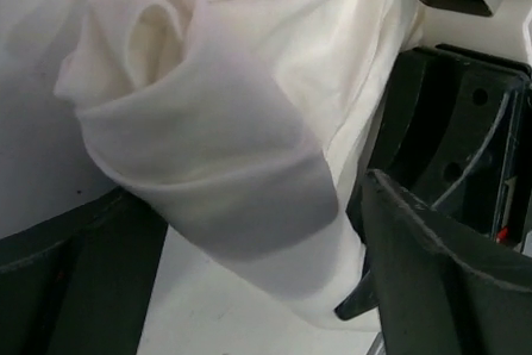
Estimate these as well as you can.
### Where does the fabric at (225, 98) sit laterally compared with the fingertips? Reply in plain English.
To be in line with the fabric at (225, 98), the fingertips should slide 8 mm left.

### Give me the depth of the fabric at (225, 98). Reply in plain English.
The distance from the camera to the fabric at (225, 98) is 110 mm.

